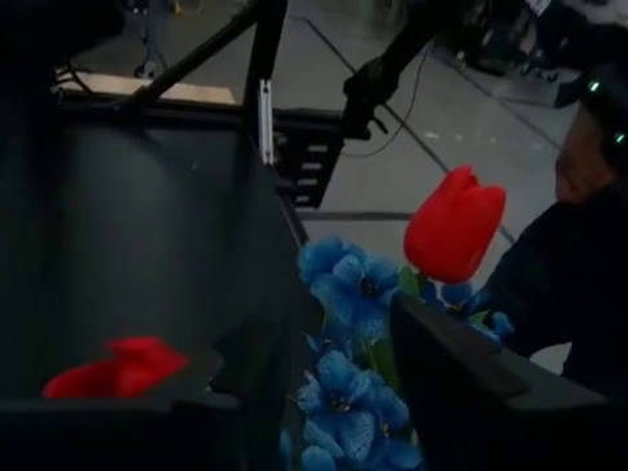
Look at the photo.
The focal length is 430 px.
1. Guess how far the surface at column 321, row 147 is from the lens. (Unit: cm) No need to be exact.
91 cm
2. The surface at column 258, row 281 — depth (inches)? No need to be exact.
21 in
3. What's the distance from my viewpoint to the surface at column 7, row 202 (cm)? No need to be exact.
52 cm
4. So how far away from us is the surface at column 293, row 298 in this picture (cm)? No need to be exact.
53 cm
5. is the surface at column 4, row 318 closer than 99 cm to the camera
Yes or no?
yes
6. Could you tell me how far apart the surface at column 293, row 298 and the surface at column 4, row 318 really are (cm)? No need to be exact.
31 cm
